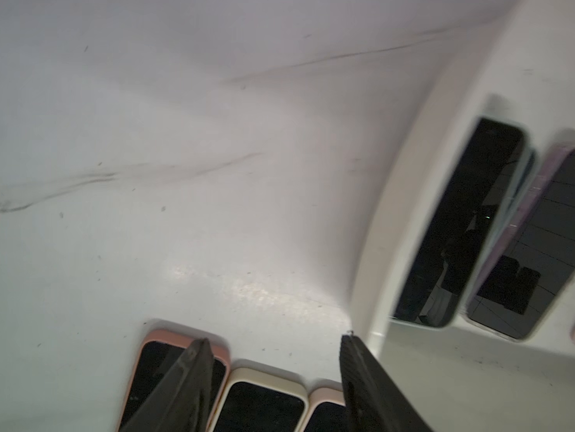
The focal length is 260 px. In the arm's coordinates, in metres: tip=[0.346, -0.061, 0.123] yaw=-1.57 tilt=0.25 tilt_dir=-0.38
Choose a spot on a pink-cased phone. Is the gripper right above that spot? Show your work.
Pink-cased phone: at (166, 337)
Where the gripper would land: (251, 234)
Gap right in the image ≈ -0.070 m
Gap up in the image ≈ -0.078 m
Image right, in the arm's axes = (cos(yaw), sin(yaw)) = (cos(-1.57), sin(-1.57)) = (0.001, -1.000)
Image up, in the arm's axes = (-sin(yaw), cos(yaw)) = (1.000, 0.001)
Move = gap right × image right + gap up × image up = -0.070 × (0.001, -1.000) + (-0.078) × (1.000, 0.001) = (-0.078, 0.070) m
Target = tip + move = (0.346, -0.061) + (-0.078, 0.070) = (0.268, 0.009) m
Distance to move = √((-0.078)² + 0.070²) = 0.105 m
Lined up (within 0.02 m)? 0.105 ≥ 0.02, so no
